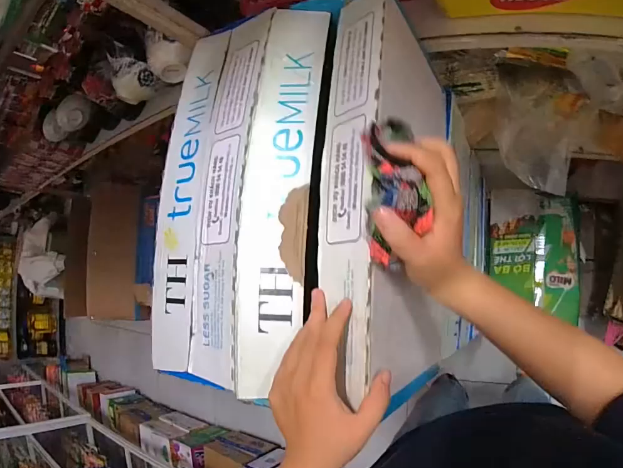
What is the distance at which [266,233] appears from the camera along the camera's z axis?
0.343m

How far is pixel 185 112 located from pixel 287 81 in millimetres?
138

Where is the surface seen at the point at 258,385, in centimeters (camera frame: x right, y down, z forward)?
(-5.1, 13.0, 32.1)

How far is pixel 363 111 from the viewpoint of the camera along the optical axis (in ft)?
0.994

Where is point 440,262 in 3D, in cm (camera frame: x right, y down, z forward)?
(9.0, 1.9, 25.9)

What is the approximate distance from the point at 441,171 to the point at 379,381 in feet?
0.512

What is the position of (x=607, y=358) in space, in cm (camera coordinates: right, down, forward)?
(23.9, 9.7, 23.5)

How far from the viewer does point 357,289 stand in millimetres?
282

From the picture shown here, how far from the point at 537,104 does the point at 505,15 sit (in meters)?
0.335

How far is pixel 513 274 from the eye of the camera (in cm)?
91.5

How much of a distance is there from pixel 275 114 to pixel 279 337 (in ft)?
0.670

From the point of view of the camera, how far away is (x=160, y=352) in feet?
1.266

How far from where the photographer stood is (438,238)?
0.846 feet

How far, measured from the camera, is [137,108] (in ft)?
2.534

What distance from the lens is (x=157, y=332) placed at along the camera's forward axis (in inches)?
15.45

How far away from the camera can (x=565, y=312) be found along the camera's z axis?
2.696ft
